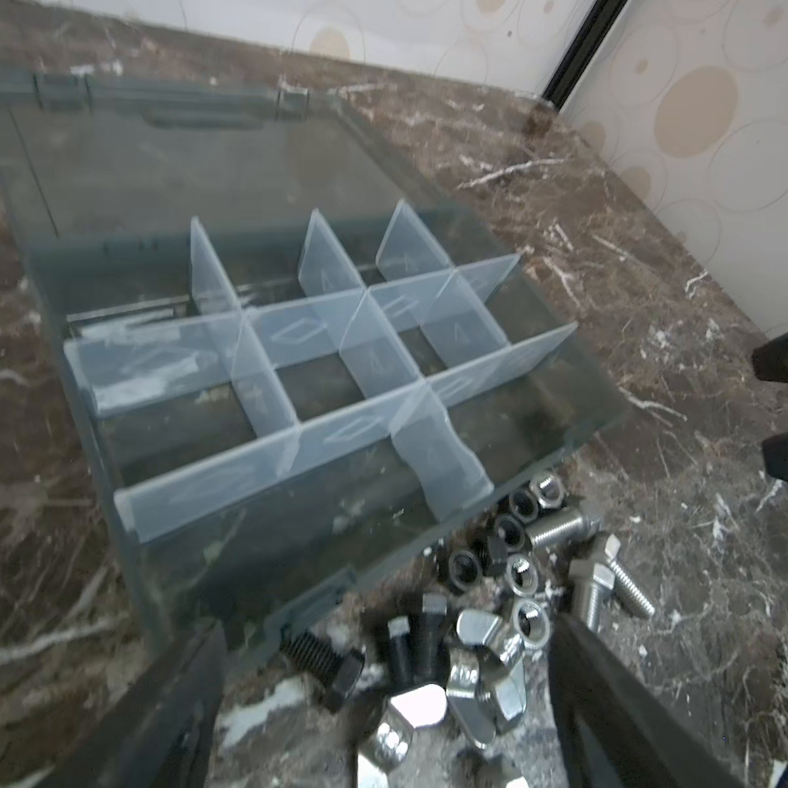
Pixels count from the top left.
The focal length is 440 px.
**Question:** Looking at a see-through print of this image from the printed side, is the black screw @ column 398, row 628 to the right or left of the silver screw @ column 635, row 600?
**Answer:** left

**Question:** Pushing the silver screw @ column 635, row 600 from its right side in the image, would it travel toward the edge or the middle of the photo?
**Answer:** the middle

